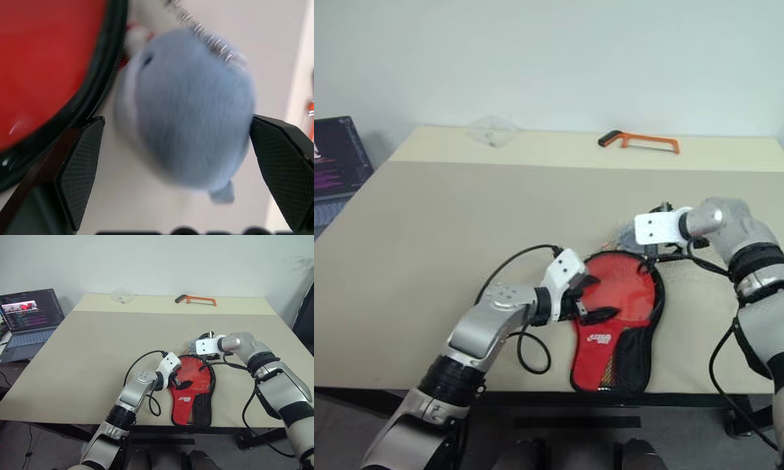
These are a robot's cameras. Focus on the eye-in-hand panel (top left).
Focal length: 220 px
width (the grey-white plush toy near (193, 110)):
6.2 cm.
